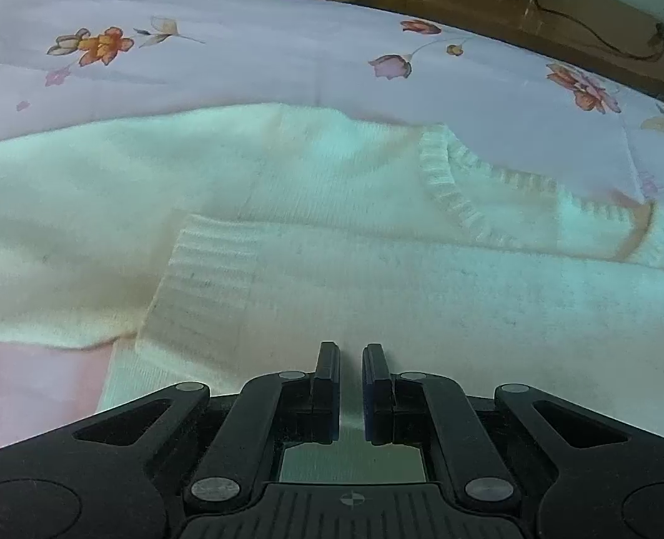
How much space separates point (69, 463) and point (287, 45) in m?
0.315

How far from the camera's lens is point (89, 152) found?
0.751 feet

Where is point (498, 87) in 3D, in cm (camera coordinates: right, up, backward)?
(12.3, 13.4, -31.2)

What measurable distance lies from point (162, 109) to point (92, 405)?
0.178m

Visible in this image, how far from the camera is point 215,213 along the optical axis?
0.700ft

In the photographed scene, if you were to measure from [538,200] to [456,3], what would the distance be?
50.3 centimetres

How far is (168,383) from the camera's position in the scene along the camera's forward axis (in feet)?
0.528

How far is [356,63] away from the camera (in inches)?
12.09

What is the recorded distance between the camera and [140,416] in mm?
85

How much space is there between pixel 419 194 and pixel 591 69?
55.2 cm

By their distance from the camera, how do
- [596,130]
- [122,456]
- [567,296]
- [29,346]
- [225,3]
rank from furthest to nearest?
1. [225,3]
2. [596,130]
3. [567,296]
4. [29,346]
5. [122,456]

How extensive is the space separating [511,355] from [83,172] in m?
0.229

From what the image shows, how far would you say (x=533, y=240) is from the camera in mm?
225

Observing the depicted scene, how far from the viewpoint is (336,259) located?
0.204 m

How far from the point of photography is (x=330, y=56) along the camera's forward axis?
0.308 m

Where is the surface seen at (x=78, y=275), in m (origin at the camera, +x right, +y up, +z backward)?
(-0.114, -0.004, -0.188)

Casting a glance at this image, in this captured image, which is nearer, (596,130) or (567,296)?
(567,296)

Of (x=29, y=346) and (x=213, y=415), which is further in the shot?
(x=29, y=346)

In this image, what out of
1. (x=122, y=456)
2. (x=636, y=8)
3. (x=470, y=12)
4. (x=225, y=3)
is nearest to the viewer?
(x=122, y=456)

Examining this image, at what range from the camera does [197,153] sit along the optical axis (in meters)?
0.237

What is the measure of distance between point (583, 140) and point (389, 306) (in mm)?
213

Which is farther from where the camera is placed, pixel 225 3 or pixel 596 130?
pixel 225 3

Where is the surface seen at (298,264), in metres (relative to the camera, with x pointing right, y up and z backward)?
(-0.014, 0.002, -0.199)
